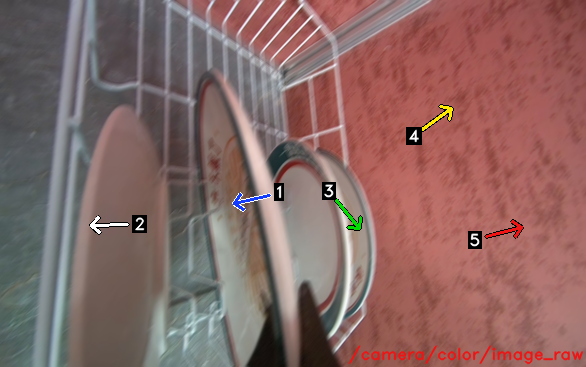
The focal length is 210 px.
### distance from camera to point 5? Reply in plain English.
I'd say 26.7 cm.

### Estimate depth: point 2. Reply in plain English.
Estimated at 6.2 cm.

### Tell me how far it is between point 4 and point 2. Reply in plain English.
Roughly 41.5 cm in a straight line.

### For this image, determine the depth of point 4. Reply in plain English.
About 31.5 cm from the camera.

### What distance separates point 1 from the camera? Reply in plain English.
I'd estimate 15.6 cm.

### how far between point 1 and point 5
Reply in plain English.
36.2 cm or so.

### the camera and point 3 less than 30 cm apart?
Yes.

